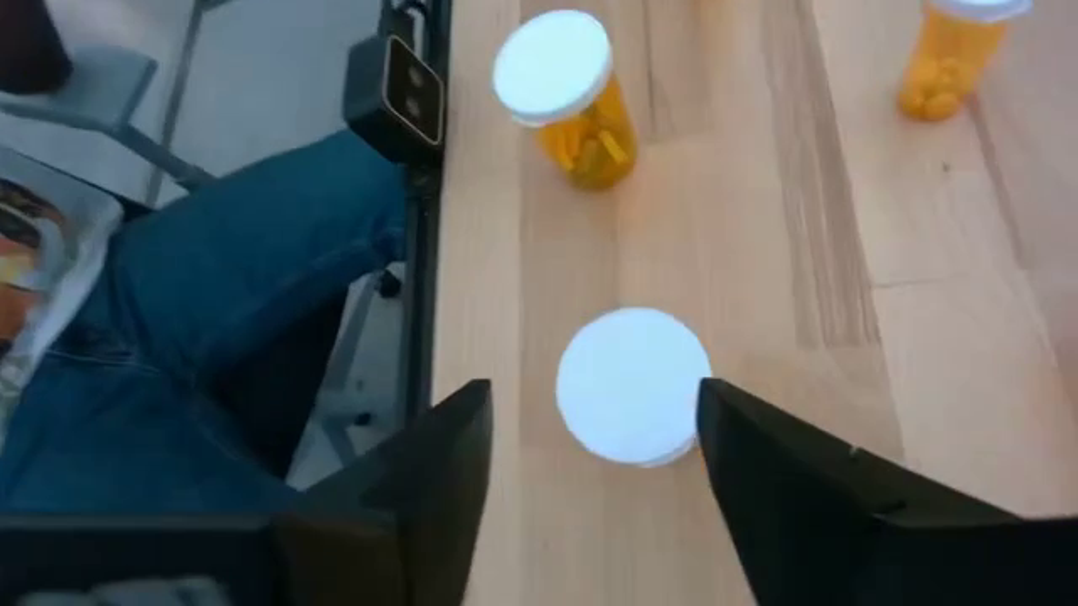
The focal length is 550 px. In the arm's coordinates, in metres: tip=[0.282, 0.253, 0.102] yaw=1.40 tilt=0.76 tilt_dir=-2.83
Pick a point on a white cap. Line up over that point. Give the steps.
White cap: pixel (634, 367)
Going straight down, the gripper lands at: (648, 419)
Error right in the picture ≈ -0.004 m
Error up in the picture ≈ 0.015 m
Picture right, in the arm's axes = (cos(yaw), sin(yaw)) = (cos(1.40), sin(1.40)) = (0.170, 0.985)
Picture up, in the arm's axes = (-sin(yaw), cos(yaw)) = (-0.985, 0.170)
Move = error right × picture right + error up × picture up = -0.004 × (0.170, 0.985) + 0.015 × (-0.985, 0.170) = (-0.015, -0.001) m
New position = tip + move = (0.282, 0.253) + (-0.015, -0.001) = (0.267, 0.252) m
Distance to move = √((-0.015)² + (-0.001)²) = 0.015 m
Already lined up (within 0.02 m)? 0.015 < 0.02, so yes
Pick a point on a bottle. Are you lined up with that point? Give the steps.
Bottle: pixel (556, 78)
Going straight down, the gripper lands at: (648, 419)
Error right in the picture ≈ -0.027 m
Error up in the picture ≈ 0.121 m
Picture right, in the arm's axes = (cos(yaw), sin(yaw)) = (cos(1.40), sin(1.40)) = (0.170, 0.985)
Picture up, in the arm's axes = (-sin(yaw), cos(yaw)) = (-0.985, 0.170)
Move = error right × picture right + error up × picture up = -0.027 × (0.170, 0.985) + 0.121 × (-0.985, 0.170) = (-0.124, -0.006) m
New position = tip + move = (0.282, 0.253) + (-0.124, -0.006) = (0.158, 0.247) m
Distance to move = √((-0.124)² + (-0.006)²) = 0.124 m
Lined up (within 0.02 m)? 0.124 ≥ 0.02, so no
